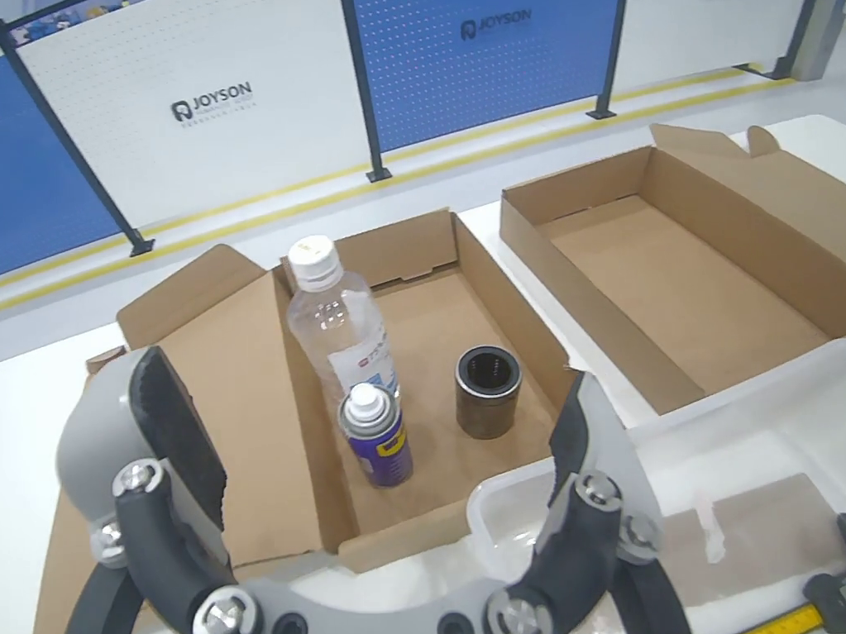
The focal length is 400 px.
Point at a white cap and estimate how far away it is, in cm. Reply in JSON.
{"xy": [313, 261], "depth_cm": 24.4}
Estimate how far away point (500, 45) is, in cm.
204.6
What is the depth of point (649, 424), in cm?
23.3
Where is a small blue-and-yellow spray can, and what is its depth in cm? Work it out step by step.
Pixel: (373, 436)
Edges: (348, 441), (404, 429)
Apparent size = √((404 − 348)² + (441 − 429)²) = 57 px
Actual size ≈ 4.1 cm
Distance from the camera = focal length × actual size ÷ apparent size = 400 × 4.1 ÷ 57 = 28.8 cm
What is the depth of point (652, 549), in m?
0.08
